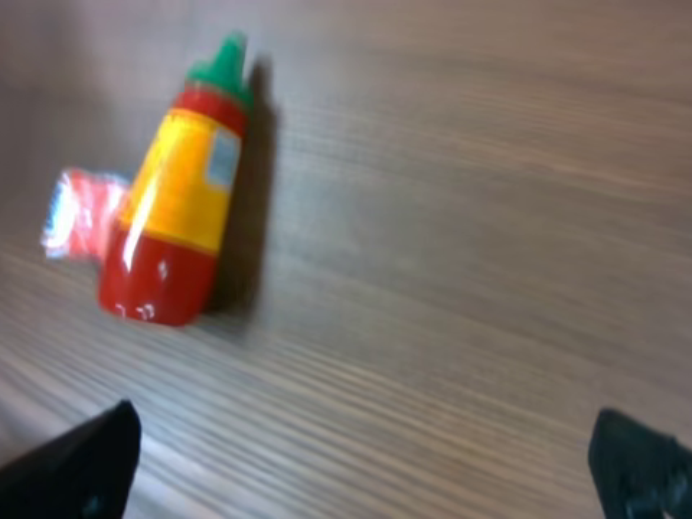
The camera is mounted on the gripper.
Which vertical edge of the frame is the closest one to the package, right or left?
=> left
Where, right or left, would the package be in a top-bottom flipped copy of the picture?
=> left
